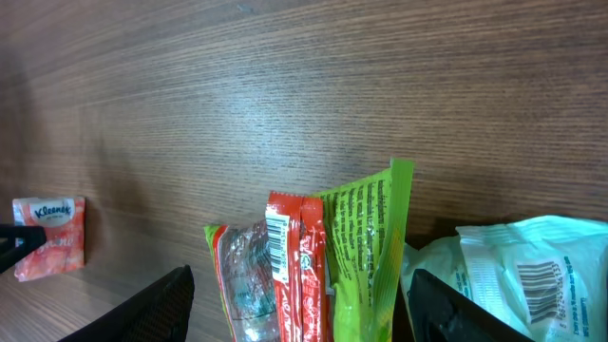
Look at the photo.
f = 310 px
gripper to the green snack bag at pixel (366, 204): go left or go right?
right
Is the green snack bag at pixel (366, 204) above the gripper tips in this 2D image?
yes
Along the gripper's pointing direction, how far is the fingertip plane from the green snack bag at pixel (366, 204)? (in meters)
0.039
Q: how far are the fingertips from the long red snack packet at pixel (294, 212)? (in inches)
2.1
